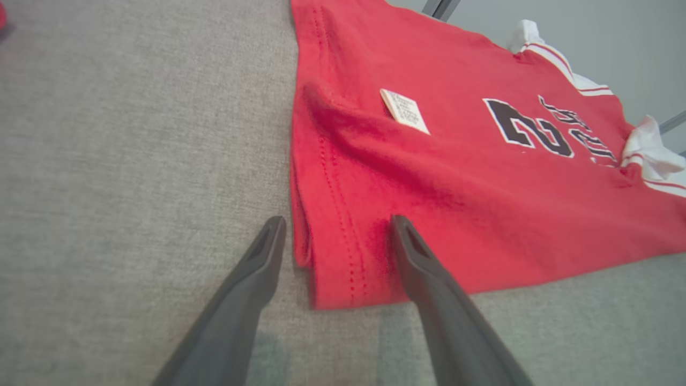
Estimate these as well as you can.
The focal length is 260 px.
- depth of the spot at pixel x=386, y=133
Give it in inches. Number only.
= 4.9
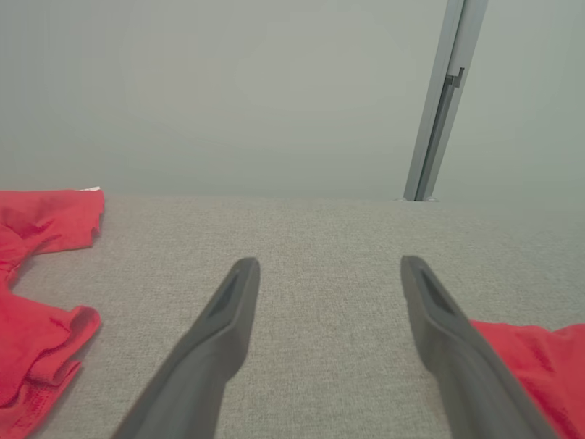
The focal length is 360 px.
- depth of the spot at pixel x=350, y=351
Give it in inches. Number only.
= 8.3
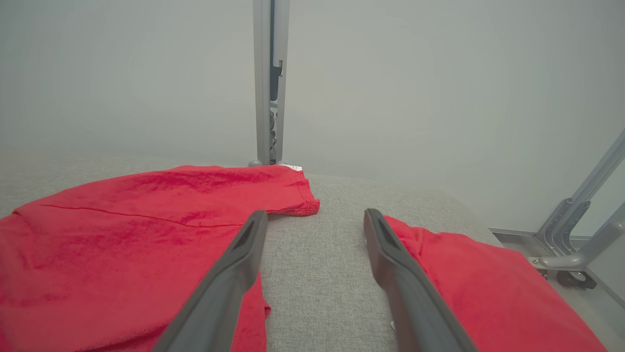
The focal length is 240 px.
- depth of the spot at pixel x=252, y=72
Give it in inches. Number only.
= 22.3
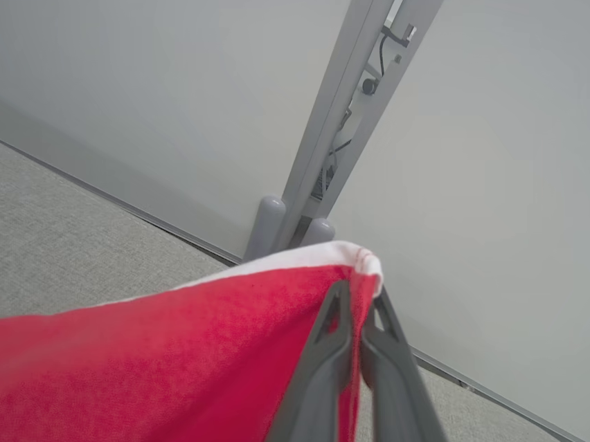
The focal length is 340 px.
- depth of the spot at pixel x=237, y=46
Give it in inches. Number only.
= 15.8
